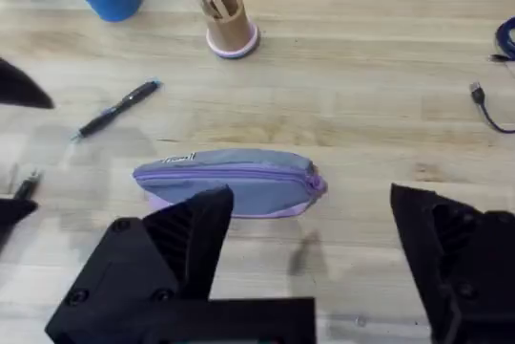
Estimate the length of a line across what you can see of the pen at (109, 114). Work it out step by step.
True size ≈ 14.7 cm
Endpoints: (74, 140), (157, 80)
Apparent size = sqrt((157 - 74)^2 + (140 - 80)^2) = 102 px
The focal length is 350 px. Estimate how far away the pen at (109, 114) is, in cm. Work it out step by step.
Depth = focal length * true size / apparent size = 350 * 14.7 / 102 = 50.4 cm
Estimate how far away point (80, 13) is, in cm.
58.2
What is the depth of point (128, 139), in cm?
50.6
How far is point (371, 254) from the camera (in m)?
0.445
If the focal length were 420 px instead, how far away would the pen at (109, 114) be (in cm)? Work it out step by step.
Depth = focal length * true size / apparent size = 420 * 14.7 / 102 = 60.5 cm
